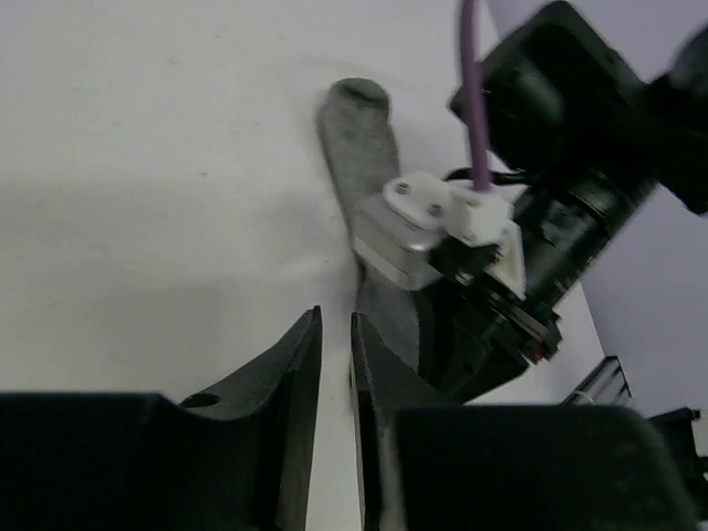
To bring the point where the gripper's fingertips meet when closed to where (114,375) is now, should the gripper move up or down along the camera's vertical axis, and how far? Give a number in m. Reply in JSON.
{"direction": "down", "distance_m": 0.033}

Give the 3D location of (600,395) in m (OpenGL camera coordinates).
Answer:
(0.355, -0.182, -0.615)

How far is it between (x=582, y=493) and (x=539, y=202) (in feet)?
0.730

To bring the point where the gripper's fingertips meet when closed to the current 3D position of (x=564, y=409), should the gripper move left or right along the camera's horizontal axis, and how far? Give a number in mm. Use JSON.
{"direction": "right", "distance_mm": 23}

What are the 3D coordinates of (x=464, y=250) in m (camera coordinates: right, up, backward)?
(0.043, 0.007, -0.167)

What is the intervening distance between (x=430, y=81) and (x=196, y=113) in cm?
32.4

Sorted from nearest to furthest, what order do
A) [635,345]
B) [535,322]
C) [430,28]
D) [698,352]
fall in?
[535,322] → [430,28] → [698,352] → [635,345]

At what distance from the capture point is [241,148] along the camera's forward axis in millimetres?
288

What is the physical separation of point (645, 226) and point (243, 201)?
627mm

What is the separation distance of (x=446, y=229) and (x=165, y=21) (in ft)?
0.772

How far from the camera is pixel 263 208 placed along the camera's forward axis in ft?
0.943

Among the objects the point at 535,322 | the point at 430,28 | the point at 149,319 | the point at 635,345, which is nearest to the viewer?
the point at 535,322

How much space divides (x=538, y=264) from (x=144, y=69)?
249 millimetres

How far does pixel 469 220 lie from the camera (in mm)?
156

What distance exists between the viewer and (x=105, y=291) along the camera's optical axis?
0.209 metres

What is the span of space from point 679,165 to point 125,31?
0.300m

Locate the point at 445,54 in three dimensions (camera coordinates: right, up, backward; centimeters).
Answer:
(11.8, 27.2, -54.9)

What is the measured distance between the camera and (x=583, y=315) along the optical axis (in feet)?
2.160

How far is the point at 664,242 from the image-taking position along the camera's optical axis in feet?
2.068

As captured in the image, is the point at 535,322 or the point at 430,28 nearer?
the point at 535,322

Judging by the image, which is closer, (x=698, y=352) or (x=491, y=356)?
(x=491, y=356)

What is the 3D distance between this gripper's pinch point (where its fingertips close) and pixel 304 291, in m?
0.147

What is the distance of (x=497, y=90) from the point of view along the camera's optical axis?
20.6cm

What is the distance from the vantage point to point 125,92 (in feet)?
0.792

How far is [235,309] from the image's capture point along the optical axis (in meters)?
0.254

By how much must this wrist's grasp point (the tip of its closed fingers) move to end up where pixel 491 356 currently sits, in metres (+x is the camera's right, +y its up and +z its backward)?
(0.080, -0.029, -0.079)
